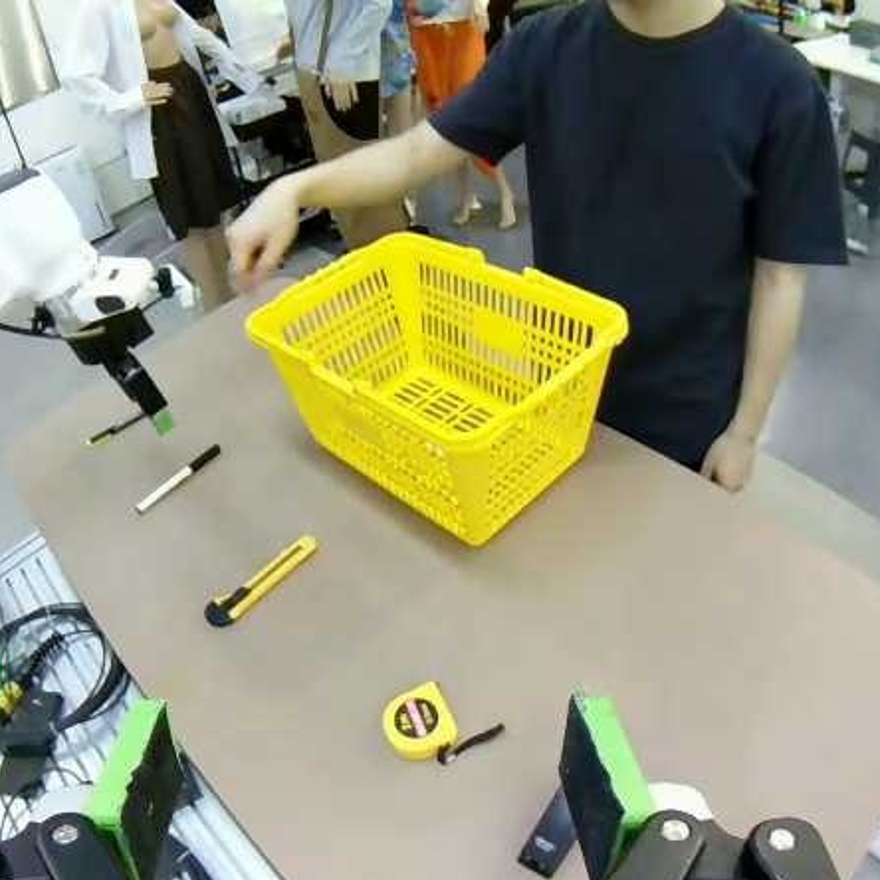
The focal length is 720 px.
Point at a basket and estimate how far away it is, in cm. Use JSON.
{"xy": [439, 367], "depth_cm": 93.6}
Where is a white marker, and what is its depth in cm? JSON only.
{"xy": [211, 454], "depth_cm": 92.2}
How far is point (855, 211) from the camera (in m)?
2.800
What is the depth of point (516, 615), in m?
0.679
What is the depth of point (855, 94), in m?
2.582
